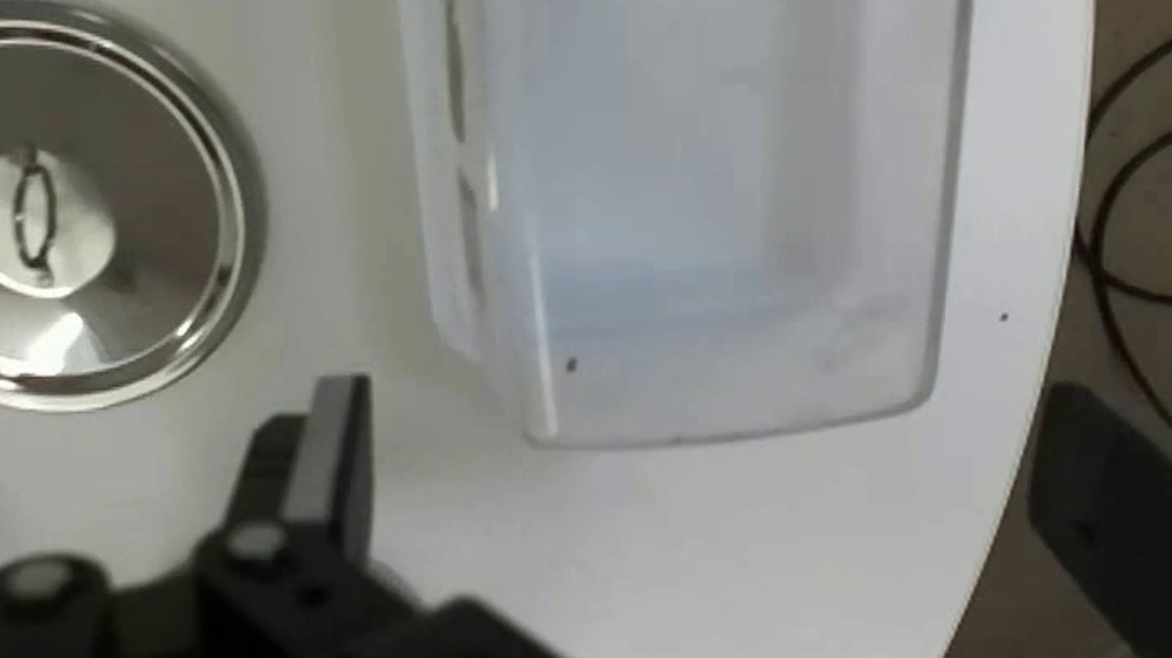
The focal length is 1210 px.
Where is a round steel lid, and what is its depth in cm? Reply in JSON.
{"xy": [32, 177], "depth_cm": 27.3}
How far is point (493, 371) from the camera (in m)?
0.300
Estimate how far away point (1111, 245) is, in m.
1.023
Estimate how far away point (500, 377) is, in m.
0.300
